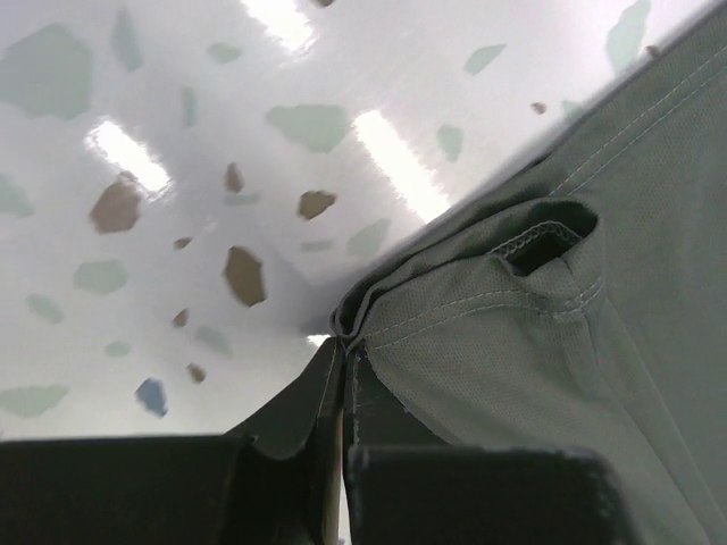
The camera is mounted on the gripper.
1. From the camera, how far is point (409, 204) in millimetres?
147 mm
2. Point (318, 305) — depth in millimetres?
154 mm
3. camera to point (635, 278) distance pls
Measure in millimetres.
173 mm
